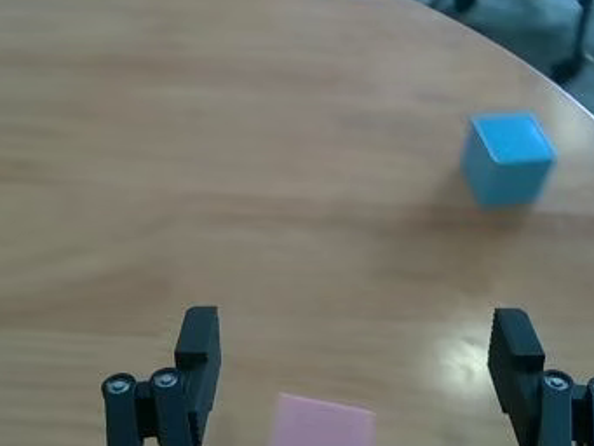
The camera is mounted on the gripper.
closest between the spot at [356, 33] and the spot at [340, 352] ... the spot at [340, 352]
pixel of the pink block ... [321, 432]
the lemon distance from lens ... lemon not found
